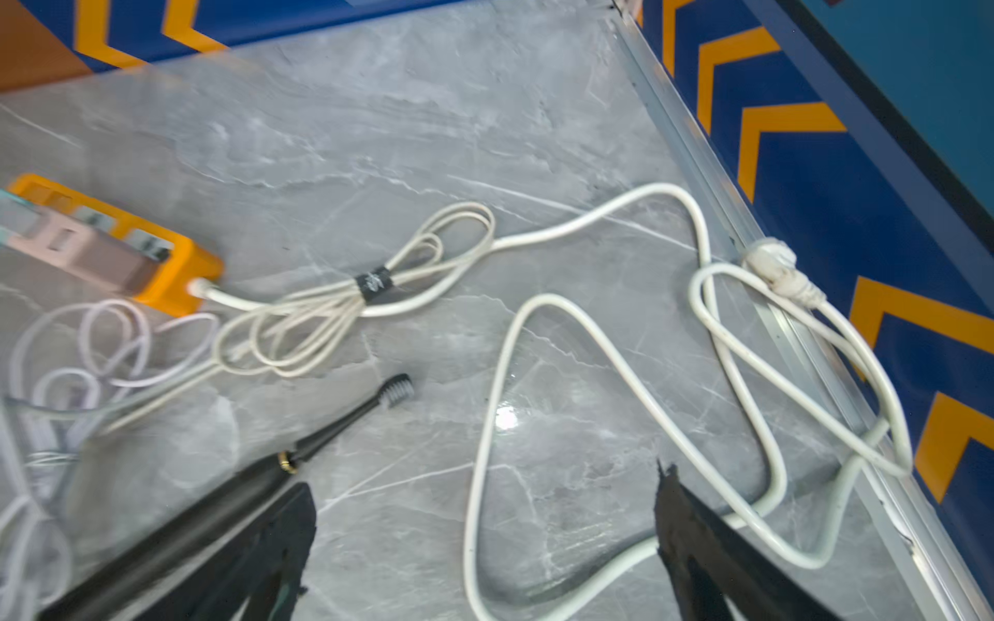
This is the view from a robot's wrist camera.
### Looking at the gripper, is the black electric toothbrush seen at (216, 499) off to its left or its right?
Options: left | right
left

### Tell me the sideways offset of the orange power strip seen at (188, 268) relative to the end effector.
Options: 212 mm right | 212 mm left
212 mm left

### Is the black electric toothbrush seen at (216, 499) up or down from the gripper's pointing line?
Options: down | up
down

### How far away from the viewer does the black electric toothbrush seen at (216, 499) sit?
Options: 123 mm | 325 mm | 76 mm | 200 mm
200 mm

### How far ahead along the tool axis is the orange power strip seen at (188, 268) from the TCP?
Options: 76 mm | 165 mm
165 mm

